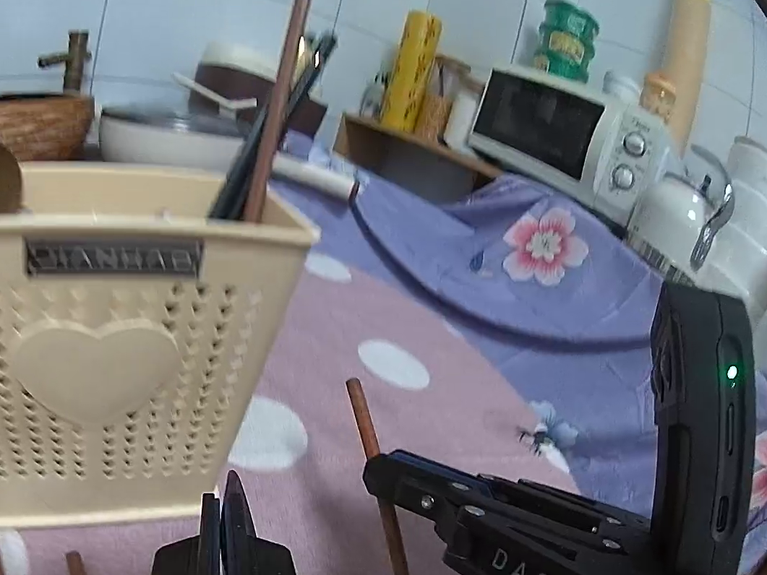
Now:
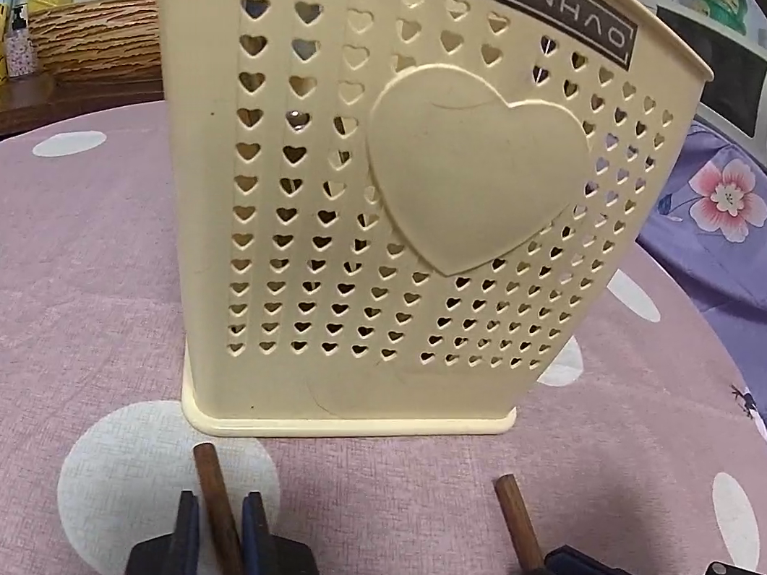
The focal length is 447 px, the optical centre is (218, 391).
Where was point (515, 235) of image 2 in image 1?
[132, 400]
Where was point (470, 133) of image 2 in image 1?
[74, 355]
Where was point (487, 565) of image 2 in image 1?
out of view
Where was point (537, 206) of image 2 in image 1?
[142, 382]
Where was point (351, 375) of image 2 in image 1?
[63, 488]
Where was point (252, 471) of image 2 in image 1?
[12, 552]
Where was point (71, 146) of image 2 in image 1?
out of view
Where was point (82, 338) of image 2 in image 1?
out of view
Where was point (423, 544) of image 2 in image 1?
out of view
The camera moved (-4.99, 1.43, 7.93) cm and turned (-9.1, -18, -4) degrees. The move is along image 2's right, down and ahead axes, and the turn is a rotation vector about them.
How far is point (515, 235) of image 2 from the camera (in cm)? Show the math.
In image 1: (132, 400)
Lens distortion: too large to triangulate
Depth by eye ≈ 8.5 cm
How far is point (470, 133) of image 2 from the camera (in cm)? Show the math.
In image 1: (74, 355)
Lens distortion: too large to triangulate
Depth by eye ≈ 6.7 cm
